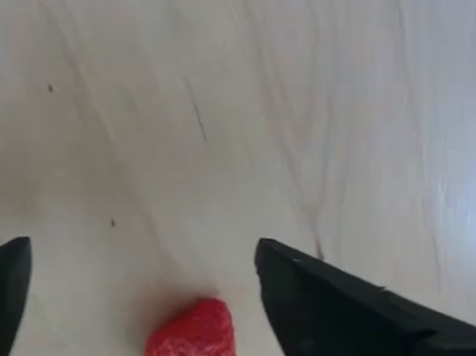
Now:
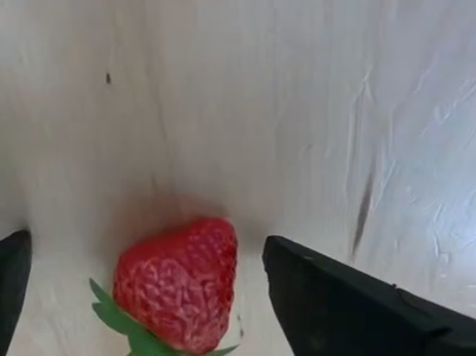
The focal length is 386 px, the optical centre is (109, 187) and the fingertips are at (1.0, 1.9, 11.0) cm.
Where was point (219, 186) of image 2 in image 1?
[207, 267]
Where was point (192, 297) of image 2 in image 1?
out of view
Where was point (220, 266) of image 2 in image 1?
[221, 337]
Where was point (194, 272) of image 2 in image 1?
[200, 344]
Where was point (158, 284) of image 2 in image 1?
out of view
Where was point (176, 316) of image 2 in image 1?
out of view
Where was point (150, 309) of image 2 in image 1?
out of view
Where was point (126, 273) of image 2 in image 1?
[151, 354]
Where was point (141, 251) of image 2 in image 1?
[158, 336]
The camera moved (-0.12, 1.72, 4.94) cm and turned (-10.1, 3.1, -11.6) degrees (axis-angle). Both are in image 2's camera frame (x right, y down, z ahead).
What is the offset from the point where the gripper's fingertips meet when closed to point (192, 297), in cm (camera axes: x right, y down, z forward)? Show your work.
Same point in image 1: out of view, so can't triangulate
Estimated depth ~ 9.9 cm
Right of the camera = (x - centre x) * depth / focal length = (192 - 109) * 9.9 / 386 = 2.1 cm
Down from the camera = (y - centre y) * depth / focal length = (297 - 187) * 9.9 / 386 = 2.8 cm
Offset = (right, down, depth) - fingertips = (2.1, 2.8, 9.9) - (1.0, 1.9, 11.0) = (1.1, 0.9, -1.1) cm
Would the fingertips close on that exact spot? yes
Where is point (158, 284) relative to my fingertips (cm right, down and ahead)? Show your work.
Same point in image 1: out of view, so can't triangulate
Estimated depth ~ 9.9 cm
Right of the camera = (x - centre x) * depth / focal length = (158 - 109) * 9.9 / 386 = 1.3 cm
Down from the camera = (y - centre y) * depth / focal length = (284 - 187) * 9.9 / 386 = 2.5 cm
Offset = (right, down, depth) - fingertips = (1.3, 2.5, 9.9) - (1.0, 1.9, 11.0) = (0.3, 0.6, -1.1) cm
Would the fingertips close on that exact spot? yes
